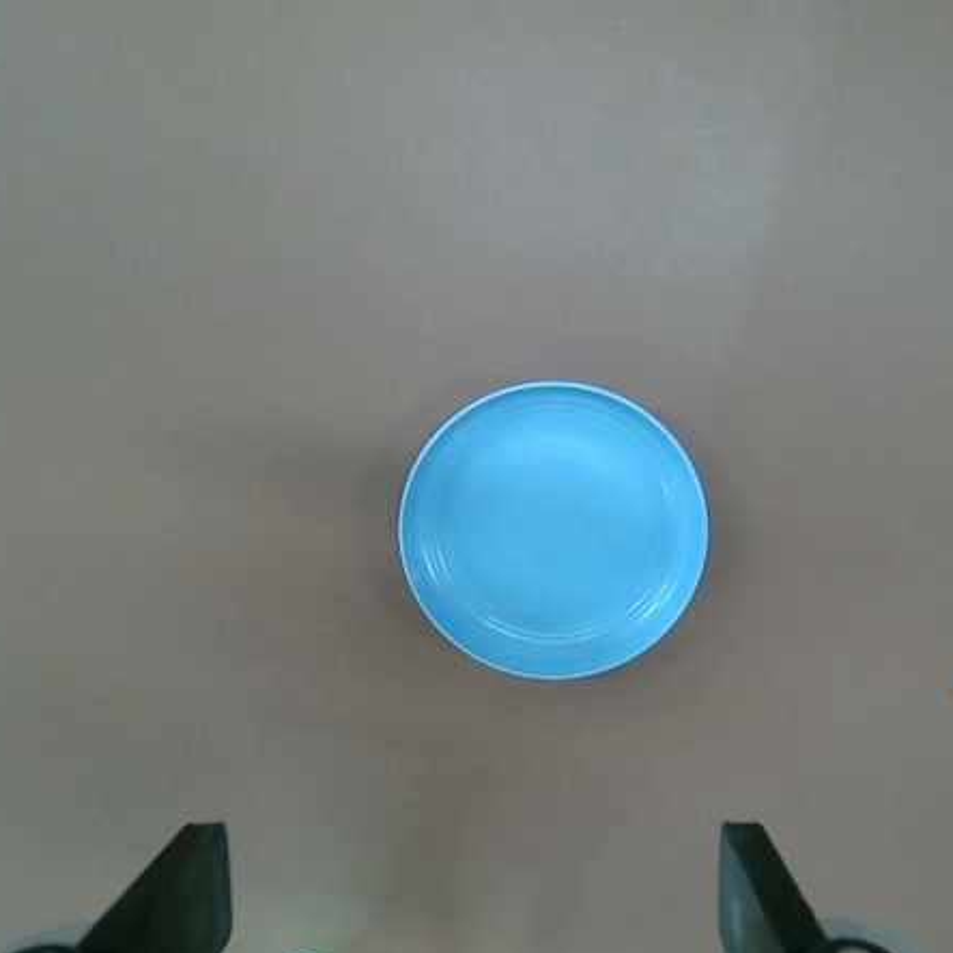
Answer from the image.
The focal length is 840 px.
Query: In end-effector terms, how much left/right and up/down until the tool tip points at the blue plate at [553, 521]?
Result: 2.6 cm right, 3.1 cm up.
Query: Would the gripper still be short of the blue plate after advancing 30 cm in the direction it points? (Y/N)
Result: Y.
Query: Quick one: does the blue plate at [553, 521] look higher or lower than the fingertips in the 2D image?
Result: Higher.
